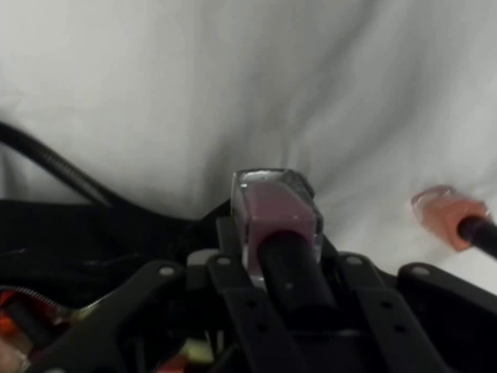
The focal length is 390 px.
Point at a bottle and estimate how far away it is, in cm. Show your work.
Pixel: (455, 216)
Edges: (454, 249), (486, 206)
Span in pixels = sqrt((486 - 454)^2 + (249 - 206)^2) = 54 px
Actual span ≈ 3.2 cm
Distance from the camera = focal length * actual span / span in pixels = 390 * 3.2 / 54 = 23.1 cm
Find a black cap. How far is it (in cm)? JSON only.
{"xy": [488, 237], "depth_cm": 21.8}
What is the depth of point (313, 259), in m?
0.12
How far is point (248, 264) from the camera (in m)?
0.13
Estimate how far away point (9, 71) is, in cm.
27.2
